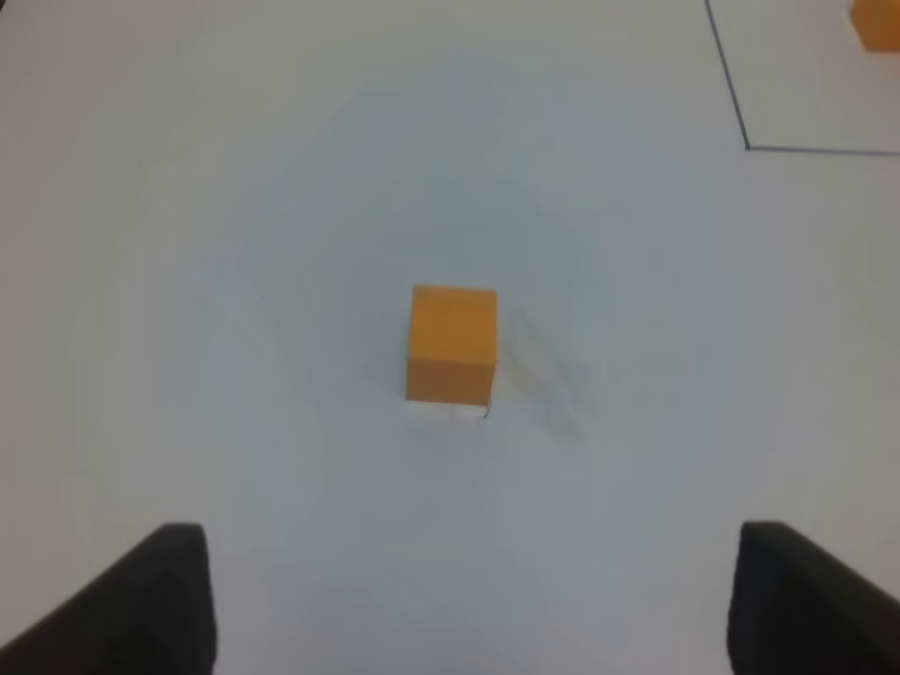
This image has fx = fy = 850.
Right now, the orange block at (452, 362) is twenty-three centimetres from the gripper tips.
